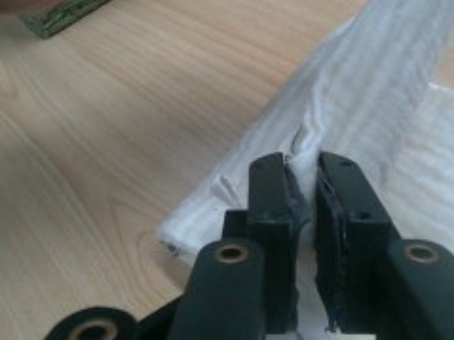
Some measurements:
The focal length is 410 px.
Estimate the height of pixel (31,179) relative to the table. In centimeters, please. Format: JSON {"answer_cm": 0.0}
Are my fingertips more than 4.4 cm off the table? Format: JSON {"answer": true}
